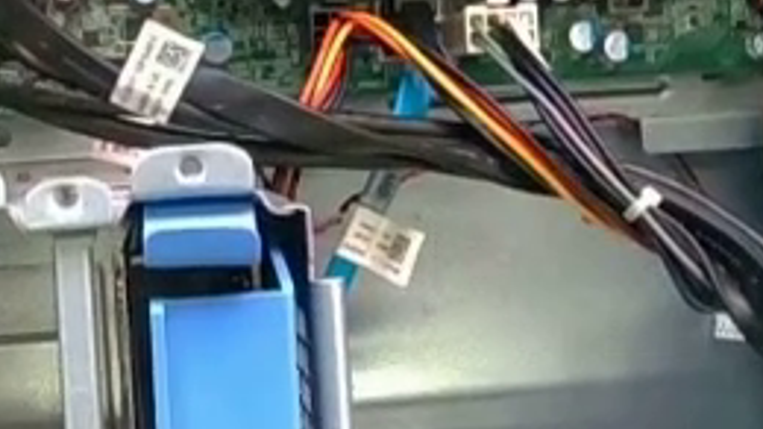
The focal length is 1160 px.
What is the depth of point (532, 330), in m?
0.330
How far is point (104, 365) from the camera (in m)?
0.171
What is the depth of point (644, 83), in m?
0.323
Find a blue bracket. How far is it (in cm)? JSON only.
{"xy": [224, 348], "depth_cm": 16.7}
